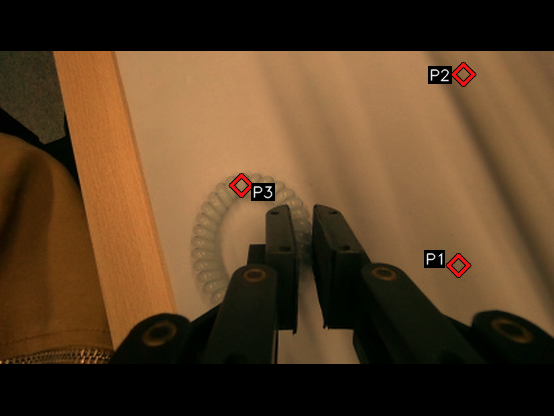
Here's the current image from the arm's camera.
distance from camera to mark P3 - 10.9 cm
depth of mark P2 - 12.6 cm
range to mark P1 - 11.1 cm
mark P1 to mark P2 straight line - 8.5 cm
